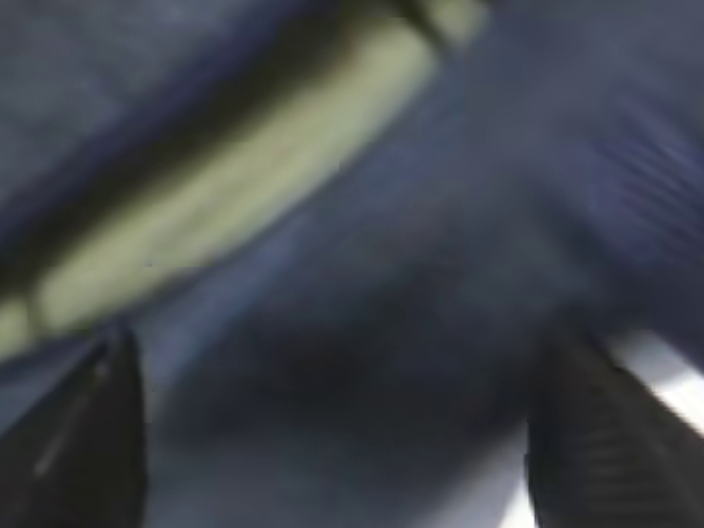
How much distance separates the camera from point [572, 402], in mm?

about 104 millimeters

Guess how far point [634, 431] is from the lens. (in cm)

about 9.4 centimeters

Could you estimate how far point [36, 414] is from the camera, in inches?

about 3.8 inches

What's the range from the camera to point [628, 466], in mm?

about 91 millimeters

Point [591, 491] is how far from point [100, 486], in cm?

about 5.1 centimeters

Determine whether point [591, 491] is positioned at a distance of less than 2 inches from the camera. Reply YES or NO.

NO

